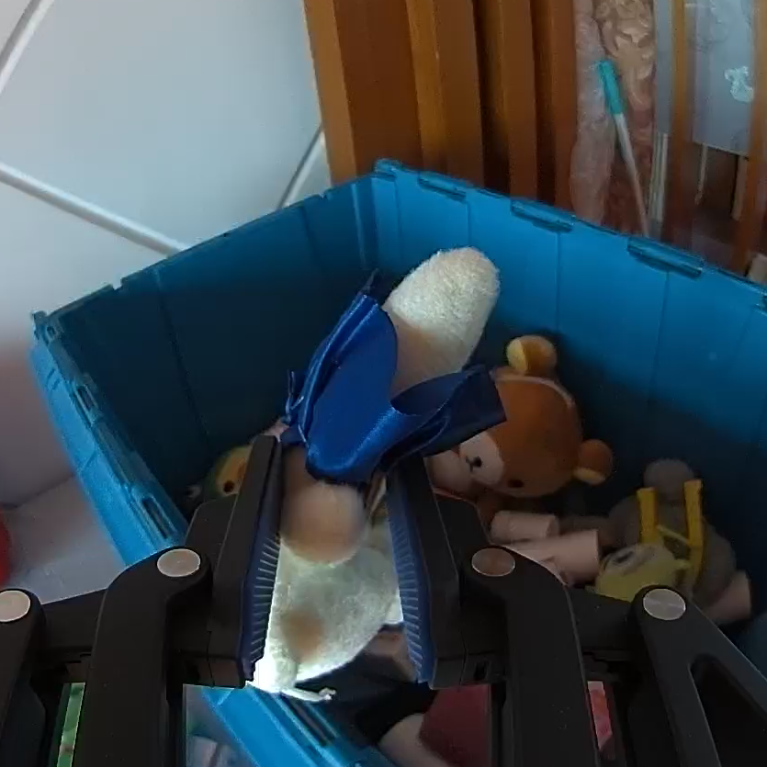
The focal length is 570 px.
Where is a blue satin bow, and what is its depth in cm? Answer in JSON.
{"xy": [345, 418], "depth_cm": 9.4}
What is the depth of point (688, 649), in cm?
5.3
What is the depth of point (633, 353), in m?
0.43
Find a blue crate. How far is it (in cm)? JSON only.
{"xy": [697, 365], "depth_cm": 37.9}
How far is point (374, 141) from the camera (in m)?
0.71
